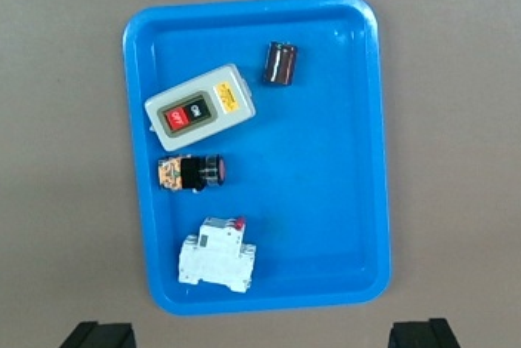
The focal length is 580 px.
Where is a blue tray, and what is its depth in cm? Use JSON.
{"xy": [305, 162], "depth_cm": 63.6}
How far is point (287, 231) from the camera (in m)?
0.645
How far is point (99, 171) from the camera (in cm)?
63.5
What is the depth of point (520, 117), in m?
0.634
